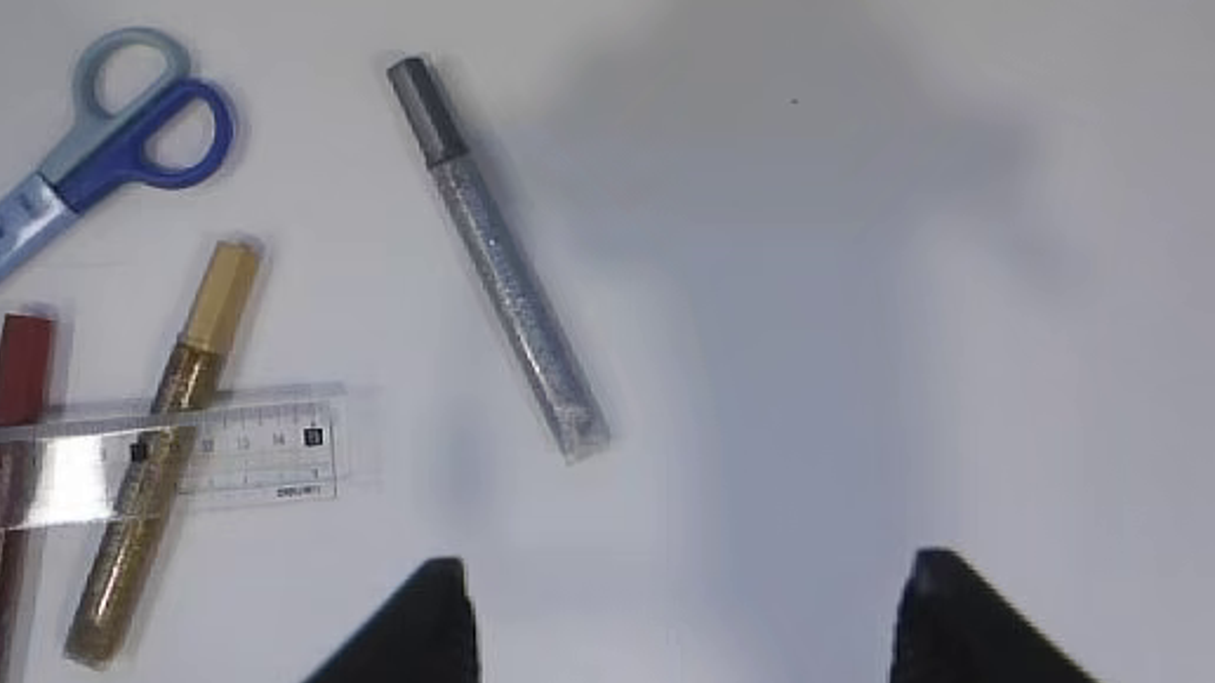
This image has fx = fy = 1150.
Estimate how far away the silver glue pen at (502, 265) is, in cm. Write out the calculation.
Physical size ≈ 12.9 cm
Endpoints: (405, 59), (591, 453)
Size in the image = √((591 - 405)² + (453 - 59)²) = 436 px
Distance from the camera = focal length · physical size / size in the image = 1150 · 12.9 / 436 = 34.0 cm
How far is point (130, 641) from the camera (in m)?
0.348
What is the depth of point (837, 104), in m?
0.355
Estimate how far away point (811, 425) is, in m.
0.352
